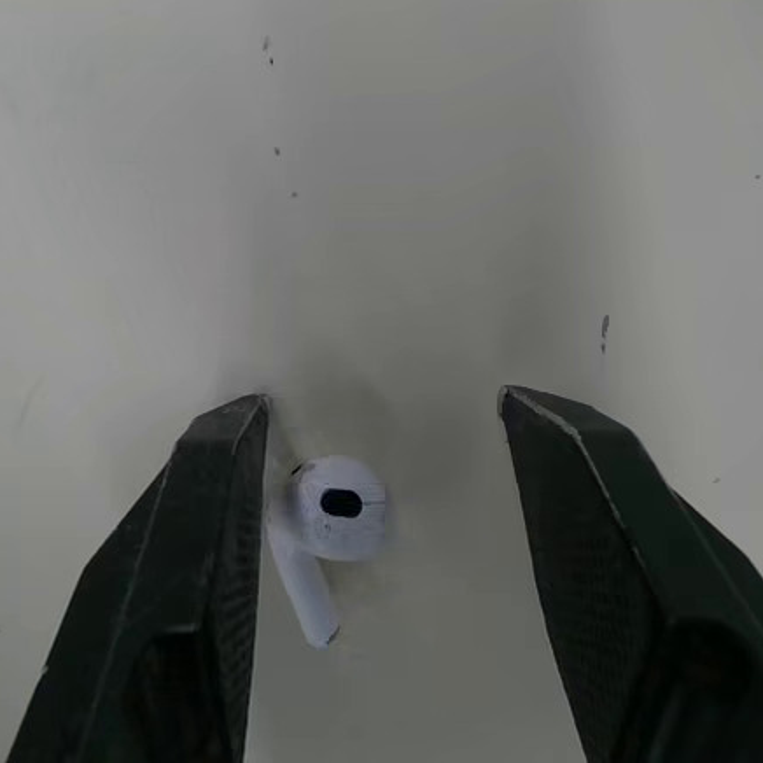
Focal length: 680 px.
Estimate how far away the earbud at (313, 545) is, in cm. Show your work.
Real span ≈ 2.3 cm
Opposite edges: (289, 593), (357, 461)
Span in pixels = √((357 − 289)² + (593 − 461)²) = 148 px
Depth = focal length × real span / span in pixels = 680 × 2.3 / 148 = 10.6 cm
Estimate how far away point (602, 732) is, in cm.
6.9
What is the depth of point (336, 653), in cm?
10.8
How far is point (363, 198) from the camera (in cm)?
10.0
